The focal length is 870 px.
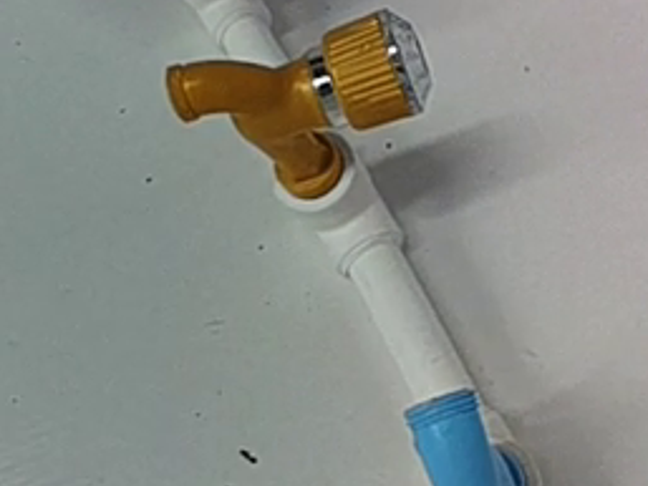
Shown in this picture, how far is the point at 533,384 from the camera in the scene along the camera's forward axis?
1.257ft

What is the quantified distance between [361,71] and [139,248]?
0.167 m

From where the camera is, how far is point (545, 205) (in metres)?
0.428

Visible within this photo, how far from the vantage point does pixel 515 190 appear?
16.97 inches

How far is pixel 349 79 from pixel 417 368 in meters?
0.134

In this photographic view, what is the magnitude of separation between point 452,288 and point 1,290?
0.213m

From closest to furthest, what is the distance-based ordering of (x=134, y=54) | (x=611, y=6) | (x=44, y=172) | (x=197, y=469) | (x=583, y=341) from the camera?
(x=197, y=469)
(x=583, y=341)
(x=44, y=172)
(x=134, y=54)
(x=611, y=6)

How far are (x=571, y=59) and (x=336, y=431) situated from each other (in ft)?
0.826

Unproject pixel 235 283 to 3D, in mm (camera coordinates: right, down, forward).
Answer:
(-41, 19, 400)

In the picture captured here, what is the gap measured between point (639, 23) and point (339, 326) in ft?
0.883

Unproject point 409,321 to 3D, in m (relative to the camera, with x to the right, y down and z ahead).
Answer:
(0.037, 0.033, 0.368)

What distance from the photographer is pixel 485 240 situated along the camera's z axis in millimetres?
417

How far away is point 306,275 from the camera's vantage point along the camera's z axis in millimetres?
403

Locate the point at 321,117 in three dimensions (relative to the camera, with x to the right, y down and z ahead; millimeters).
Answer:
(-1, -44, 301)

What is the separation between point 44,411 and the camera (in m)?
0.364

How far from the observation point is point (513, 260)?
412 mm

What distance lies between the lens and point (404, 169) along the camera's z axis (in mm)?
433

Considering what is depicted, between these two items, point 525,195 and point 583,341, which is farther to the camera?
point 525,195

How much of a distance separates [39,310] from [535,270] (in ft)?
0.772

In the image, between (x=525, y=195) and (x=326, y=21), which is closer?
(x=525, y=195)

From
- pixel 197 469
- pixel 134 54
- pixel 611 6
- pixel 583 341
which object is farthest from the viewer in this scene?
pixel 611 6

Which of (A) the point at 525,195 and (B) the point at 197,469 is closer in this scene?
(B) the point at 197,469

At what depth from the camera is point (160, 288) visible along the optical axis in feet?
1.301
